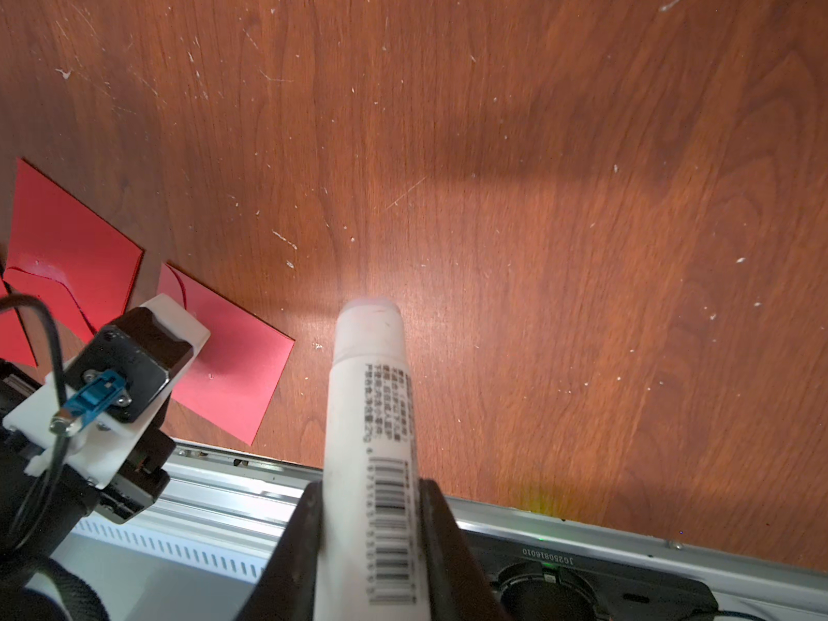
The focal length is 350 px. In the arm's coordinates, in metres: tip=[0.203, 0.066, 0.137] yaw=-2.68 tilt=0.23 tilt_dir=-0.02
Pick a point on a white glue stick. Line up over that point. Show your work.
White glue stick: at (370, 559)
Spot straight below the gripper: (421, 318)
Error right in the picture: about 0.003 m
Error up in the picture: about 0.015 m (measured parallel to the ground, though from here the point appears below the landing spot)
Picture right, in the arm's axes = (cos(yaw), sin(yaw)) = (cos(-2.68), sin(-2.68)) = (-0.895, -0.445)
Picture up, in the arm's axes = (-sin(yaw), cos(yaw)) = (0.445, -0.895)
Move = error right * picture right + error up * picture up = 0.003 * (-0.895, -0.445) + 0.015 * (0.445, -0.895) = (0.004, -0.015) m
Goal = tip + move = (0.203, 0.066) + (0.004, -0.015) = (0.207, 0.051) m
Length of the move = sqrt(0.004^2 + (-0.015)^2) = 0.016 m
Lined up before the move (within 0.02 m)? 0.016 < 0.02, so yes
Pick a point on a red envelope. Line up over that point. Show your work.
Red envelope: at (228, 382)
Spot straight below the gripper: (421, 318)
Error right in the picture: about -0.144 m
Error up in the picture: about -0.066 m
Picture right, in the arm's axes = (cos(yaw), sin(yaw)) = (cos(-2.68), sin(-2.68)) = (-0.895, -0.445)
Picture up, in the arm's axes = (-sin(yaw), cos(yaw)) = (0.445, -0.895)
Move = error right * picture right + error up * picture up = -0.144 * (-0.895, -0.445) + (-0.066) * (0.445, -0.895) = (0.100, 0.123) m
Goal = tip + move = (0.203, 0.066) + (0.100, 0.123) = (0.303, 0.189) m
Length of the move = sqrt(0.100^2 + 0.123^2) = 0.159 m
Lined up before the move (within 0.02 m)? 0.159 >= 0.02, so no
